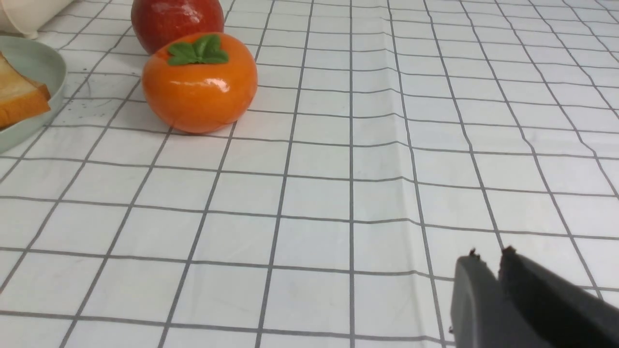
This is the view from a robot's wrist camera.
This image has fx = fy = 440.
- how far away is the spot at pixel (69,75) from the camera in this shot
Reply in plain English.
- It's about 40 centimeters away.
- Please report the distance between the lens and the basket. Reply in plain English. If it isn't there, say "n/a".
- n/a
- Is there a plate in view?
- yes
